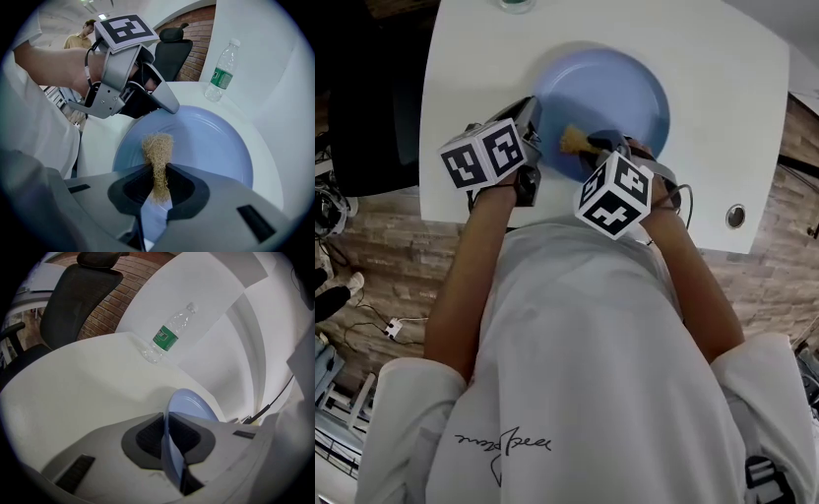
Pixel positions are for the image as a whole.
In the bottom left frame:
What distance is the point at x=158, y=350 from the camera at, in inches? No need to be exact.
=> ~9 inches
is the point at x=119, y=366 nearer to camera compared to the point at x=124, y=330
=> yes
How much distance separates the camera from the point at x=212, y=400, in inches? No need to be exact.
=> ~19 inches
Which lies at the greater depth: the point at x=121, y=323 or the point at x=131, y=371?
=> the point at x=121, y=323
